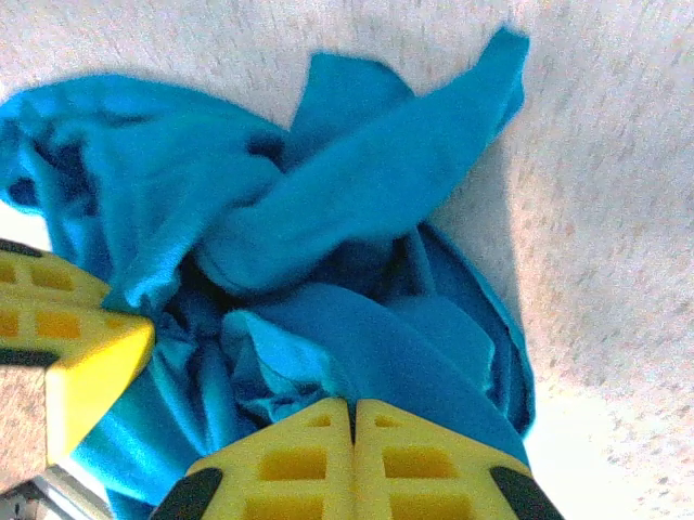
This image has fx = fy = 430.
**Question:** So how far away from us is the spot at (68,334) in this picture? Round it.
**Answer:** Roughly 0.11 m from the viewpoint.

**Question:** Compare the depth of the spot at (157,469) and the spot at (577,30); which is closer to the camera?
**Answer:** The spot at (157,469) is closest.

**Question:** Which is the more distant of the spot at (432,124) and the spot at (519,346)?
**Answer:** Looks like the spot at (519,346).

